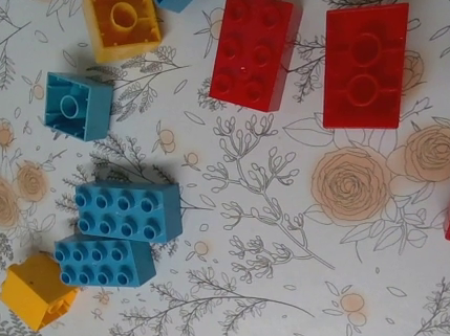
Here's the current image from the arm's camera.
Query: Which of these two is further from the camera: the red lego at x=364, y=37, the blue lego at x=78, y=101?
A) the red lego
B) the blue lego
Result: B
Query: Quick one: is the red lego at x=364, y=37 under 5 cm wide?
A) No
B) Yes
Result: B
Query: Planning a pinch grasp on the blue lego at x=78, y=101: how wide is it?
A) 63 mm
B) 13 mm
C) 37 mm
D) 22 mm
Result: C
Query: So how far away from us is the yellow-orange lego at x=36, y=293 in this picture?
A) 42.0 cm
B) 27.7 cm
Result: B
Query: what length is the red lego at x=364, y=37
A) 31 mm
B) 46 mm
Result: B
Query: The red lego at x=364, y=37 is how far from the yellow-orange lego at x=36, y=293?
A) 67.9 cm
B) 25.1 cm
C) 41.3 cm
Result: B
